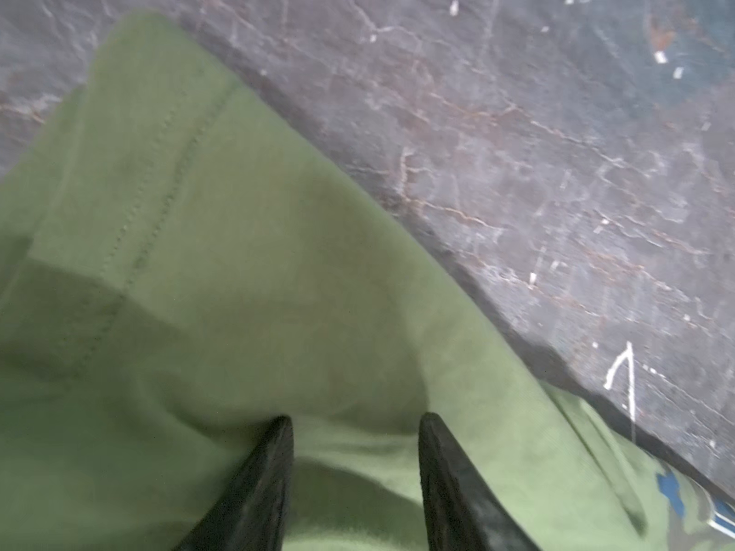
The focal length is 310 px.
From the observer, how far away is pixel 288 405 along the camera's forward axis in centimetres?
9.4

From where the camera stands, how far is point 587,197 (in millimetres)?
139

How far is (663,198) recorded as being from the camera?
156 mm

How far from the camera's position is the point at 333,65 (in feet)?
0.31

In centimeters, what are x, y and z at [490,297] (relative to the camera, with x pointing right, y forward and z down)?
(5.0, 12.9, 0.8)

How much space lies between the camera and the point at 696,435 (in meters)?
0.20

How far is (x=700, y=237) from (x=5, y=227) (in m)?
0.28

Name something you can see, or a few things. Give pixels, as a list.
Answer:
- green cloth (202, 286)

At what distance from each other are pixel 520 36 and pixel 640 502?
0.22m

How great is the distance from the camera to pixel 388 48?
99 mm

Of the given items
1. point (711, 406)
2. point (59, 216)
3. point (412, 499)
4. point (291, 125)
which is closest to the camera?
point (59, 216)

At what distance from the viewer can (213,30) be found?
0.268 ft

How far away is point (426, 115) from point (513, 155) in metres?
0.04

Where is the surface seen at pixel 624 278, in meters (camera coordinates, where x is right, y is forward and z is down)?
(0.125, 0.155, 0.001)

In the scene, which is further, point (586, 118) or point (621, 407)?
point (621, 407)

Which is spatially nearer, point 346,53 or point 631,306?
point 346,53

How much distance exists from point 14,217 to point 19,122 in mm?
22

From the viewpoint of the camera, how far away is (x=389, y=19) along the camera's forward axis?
9.8 centimetres
